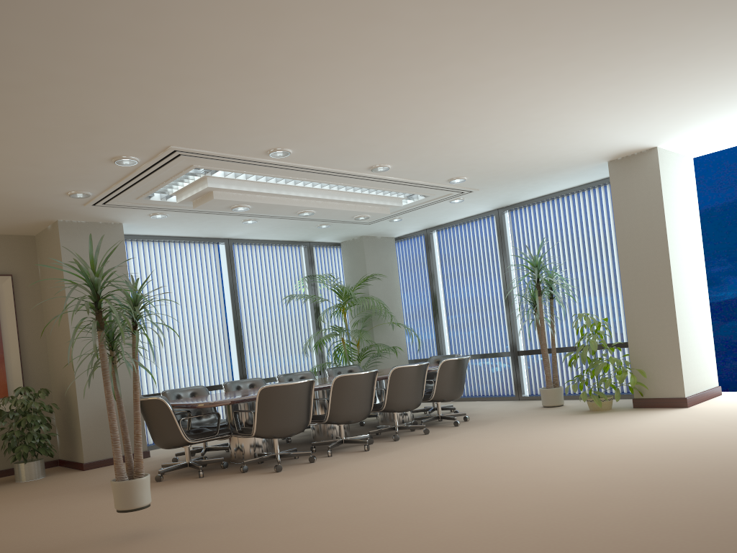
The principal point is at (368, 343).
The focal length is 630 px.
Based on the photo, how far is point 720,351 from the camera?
30287 mm

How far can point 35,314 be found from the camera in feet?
27.1

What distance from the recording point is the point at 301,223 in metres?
9.47

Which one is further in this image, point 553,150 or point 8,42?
point 553,150

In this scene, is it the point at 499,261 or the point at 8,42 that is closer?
the point at 8,42

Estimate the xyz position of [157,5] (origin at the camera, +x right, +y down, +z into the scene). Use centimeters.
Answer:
(-112, -180, 338)

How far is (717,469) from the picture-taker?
440cm

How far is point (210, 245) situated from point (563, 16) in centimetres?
697

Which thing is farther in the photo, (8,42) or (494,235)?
(494,235)

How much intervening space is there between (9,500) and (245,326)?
4.65m

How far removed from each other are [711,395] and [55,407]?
801 cm

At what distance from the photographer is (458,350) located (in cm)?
1101

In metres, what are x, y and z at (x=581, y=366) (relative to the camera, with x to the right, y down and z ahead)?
(3.14, 0.33, 9.34)

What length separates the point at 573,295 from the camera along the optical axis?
9.34 m

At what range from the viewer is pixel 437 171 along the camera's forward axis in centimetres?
738

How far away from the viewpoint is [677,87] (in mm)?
5486

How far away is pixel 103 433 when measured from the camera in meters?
7.83

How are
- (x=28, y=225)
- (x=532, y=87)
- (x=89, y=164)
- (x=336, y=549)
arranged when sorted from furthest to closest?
1. (x=28, y=225)
2. (x=89, y=164)
3. (x=532, y=87)
4. (x=336, y=549)

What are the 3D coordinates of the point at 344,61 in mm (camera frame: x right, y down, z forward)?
(-163, -1906, 4283)

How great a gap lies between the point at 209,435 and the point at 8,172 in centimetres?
306

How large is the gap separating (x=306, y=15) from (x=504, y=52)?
4.98 feet

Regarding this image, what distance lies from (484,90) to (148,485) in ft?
12.8

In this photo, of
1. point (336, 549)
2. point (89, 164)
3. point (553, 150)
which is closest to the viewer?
point (336, 549)
